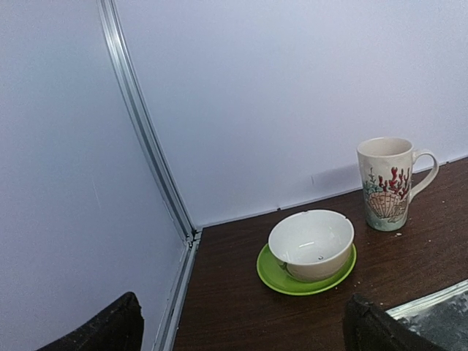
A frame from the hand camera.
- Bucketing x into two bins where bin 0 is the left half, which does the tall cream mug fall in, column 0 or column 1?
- Column 1.
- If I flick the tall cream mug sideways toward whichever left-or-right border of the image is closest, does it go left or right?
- Right.
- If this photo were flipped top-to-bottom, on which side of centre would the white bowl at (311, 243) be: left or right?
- Right.
